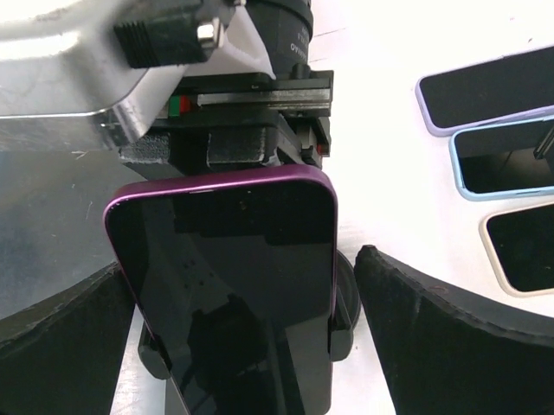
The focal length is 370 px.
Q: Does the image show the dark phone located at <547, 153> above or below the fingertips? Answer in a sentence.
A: The dark phone located at <547, 153> appears above the fingertips in the image.
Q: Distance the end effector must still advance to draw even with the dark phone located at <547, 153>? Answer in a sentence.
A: That'd be 0.180 metres.
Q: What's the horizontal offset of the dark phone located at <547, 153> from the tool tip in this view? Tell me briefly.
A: About 0.280 metres to the right.
